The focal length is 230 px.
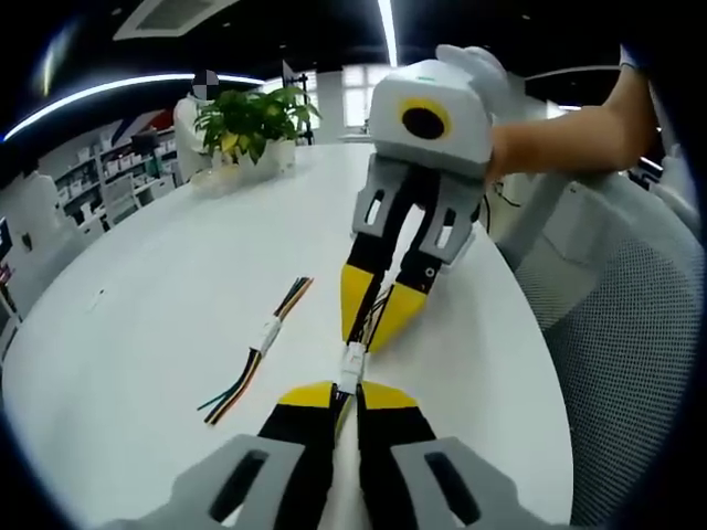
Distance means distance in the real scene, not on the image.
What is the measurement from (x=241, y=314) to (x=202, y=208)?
0.452m

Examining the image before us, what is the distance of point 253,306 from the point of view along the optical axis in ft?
0.667

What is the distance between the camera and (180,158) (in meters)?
1.011

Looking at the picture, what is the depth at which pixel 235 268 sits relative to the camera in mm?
256

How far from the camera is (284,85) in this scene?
1.418 meters

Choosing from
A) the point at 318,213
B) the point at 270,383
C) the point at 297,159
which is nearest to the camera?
the point at 270,383

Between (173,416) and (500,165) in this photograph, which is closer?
(173,416)

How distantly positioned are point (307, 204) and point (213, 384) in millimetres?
354

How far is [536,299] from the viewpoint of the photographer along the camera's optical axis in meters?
0.198

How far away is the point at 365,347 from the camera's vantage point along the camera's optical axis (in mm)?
145

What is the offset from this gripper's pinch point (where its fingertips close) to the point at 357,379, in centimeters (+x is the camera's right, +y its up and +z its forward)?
(0.7, -0.8, -0.3)

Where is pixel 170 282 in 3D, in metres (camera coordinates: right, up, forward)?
(-0.235, -0.010, 0.239)

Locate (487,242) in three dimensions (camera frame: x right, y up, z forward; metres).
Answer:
(0.196, 0.046, 0.289)

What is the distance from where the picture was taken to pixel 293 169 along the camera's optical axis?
2.447 feet

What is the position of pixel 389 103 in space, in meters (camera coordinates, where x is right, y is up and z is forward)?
(0.021, 0.092, 0.099)

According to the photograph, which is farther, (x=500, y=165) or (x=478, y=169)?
(x=500, y=165)

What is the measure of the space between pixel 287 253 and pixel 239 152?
1.565ft

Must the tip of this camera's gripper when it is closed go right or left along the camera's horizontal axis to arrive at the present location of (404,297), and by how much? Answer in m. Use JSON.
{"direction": "right", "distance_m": 0.035}

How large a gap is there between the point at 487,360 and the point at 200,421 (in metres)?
0.212

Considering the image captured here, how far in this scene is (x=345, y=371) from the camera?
4.97 inches

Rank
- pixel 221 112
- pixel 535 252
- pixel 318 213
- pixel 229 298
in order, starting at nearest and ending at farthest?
1. pixel 229 298
2. pixel 535 252
3. pixel 318 213
4. pixel 221 112

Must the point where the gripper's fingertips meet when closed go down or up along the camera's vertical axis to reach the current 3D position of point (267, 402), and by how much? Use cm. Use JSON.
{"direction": "down", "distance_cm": 3.3}

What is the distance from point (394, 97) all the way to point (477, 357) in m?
0.180

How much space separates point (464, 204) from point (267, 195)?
1.535 ft

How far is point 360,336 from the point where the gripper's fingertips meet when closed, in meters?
0.030

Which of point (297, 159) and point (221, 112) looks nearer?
point (221, 112)

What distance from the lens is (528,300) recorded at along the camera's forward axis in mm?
206
